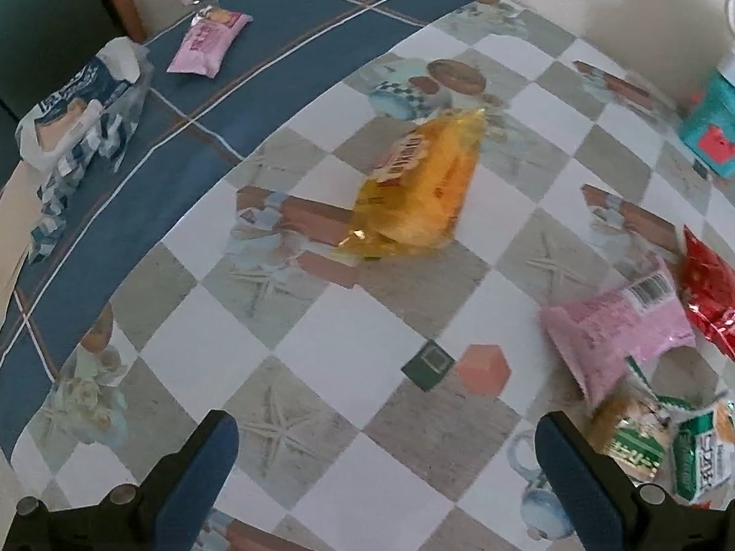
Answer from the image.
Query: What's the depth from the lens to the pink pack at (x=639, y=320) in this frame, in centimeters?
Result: ~17.9cm
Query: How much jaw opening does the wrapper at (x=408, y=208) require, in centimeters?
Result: ~5.0cm
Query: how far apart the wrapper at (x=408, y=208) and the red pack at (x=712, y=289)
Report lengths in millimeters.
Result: ~216mm
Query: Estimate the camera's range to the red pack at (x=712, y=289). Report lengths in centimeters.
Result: ~18.9cm
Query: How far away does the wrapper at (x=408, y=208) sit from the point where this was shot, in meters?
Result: ~0.183m
